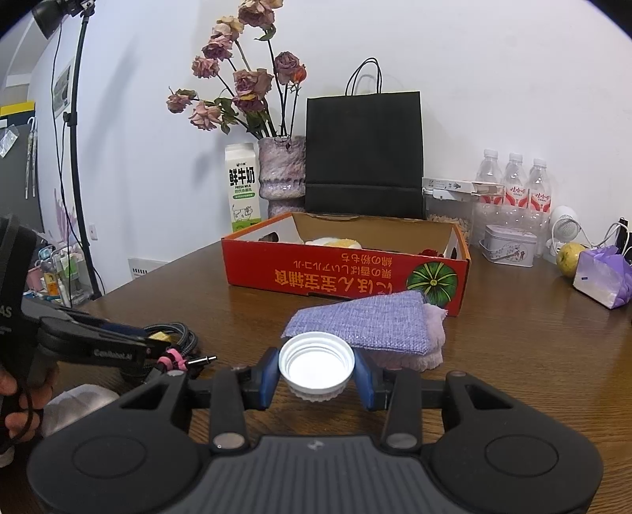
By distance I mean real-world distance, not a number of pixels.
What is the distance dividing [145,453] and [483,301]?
1.344 feet

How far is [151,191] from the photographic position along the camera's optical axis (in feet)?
3.262

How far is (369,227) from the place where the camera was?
552 mm

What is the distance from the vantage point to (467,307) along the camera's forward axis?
345mm

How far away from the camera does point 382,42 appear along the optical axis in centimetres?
52.5

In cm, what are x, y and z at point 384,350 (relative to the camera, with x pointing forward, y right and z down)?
(18.1, 4.3, 4.1)

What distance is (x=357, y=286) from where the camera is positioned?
355 mm

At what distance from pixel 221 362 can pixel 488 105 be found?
2.387 ft

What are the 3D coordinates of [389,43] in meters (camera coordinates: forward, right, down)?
(0.520, 0.177, -0.591)

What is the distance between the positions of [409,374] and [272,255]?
312mm

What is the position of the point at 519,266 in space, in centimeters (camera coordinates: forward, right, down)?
(48.7, 40.4, -3.8)

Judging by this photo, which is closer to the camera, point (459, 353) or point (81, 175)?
point (459, 353)

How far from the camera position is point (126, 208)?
1.091 metres

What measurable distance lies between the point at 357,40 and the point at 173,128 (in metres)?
0.685

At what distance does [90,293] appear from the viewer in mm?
1471

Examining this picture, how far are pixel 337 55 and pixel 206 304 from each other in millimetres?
674

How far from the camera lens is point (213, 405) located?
7.1 centimetres

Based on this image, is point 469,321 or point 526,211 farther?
point 526,211

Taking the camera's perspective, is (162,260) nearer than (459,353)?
No

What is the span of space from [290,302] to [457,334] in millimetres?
208

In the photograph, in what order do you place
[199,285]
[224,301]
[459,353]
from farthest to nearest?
[199,285], [224,301], [459,353]

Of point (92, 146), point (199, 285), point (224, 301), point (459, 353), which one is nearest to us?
point (459, 353)

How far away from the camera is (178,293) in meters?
0.415
